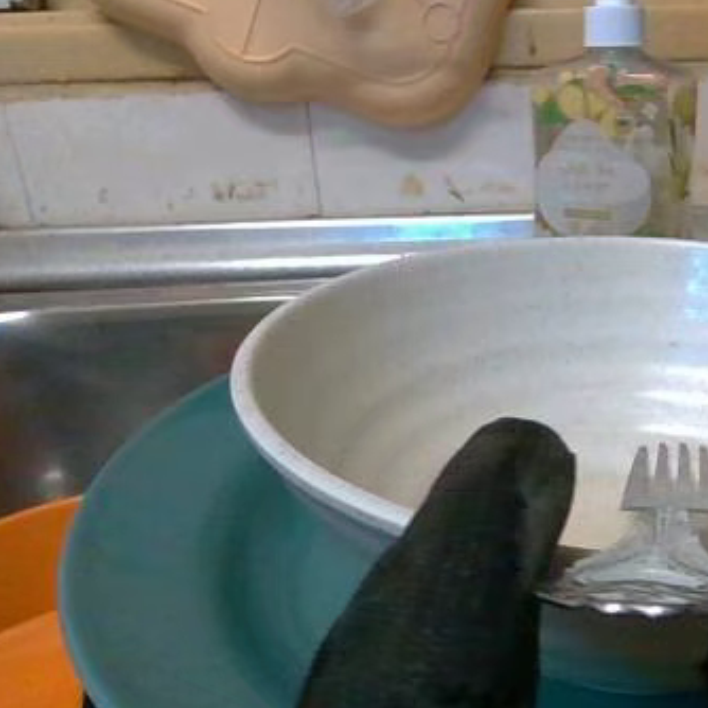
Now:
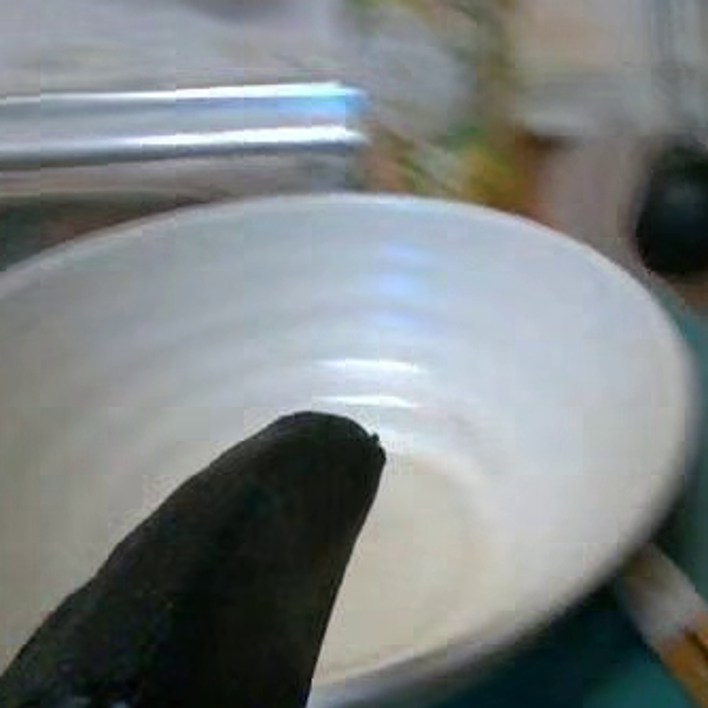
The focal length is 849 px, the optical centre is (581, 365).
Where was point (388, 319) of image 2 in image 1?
[661, 353]
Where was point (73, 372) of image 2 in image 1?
[389, 374]
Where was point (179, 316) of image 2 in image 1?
[473, 338]
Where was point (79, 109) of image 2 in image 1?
[265, 234]
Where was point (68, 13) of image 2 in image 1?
[269, 152]
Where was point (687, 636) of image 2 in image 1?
out of view
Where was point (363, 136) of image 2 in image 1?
hidden
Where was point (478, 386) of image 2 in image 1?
out of view
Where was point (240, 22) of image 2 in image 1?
[419, 159]
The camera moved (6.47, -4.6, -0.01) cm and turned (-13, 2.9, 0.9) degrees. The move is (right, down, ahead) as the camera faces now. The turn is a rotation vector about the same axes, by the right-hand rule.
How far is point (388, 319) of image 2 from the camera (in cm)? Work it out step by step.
Same point in image 1: (661, 353)
Lens distortion: small
With the camera's turn undone = (661, 353) rotated by (13, -2.9, -0.9) degrees = (618, 156)
Parallax in x = 618 - 388 = 230 px
Pixels from centre = 618 - 581 = 37 px
Depth = (focal length * move right - pixels from centre * move ahead) / parallax = (849 * 6.47 - 37 * (-0.01)) / 230 = (5493.03 - (-0.37)) / 230 = 5493.4 / 230 = 23.9 cm
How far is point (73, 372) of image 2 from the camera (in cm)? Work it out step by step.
Same point in image 1: (389, 374)
Lens distortion: small
With the camera's turn undone = (389, 374) rotated by (13, -2.9, -0.9) degrees = (337, 181)
Parallax in x = 337 - 73 = 264 px
Pixels from centre = 337 - 581 = -244 px
Depth = (focal length * move right - pixels from centre * move ahead) / parallax = (849 * 6.47 - (-244) * (-0.01)) / 264 = (5493.03 - 2.44) / 264 = 5490.59 / 264 = 20.8 cm
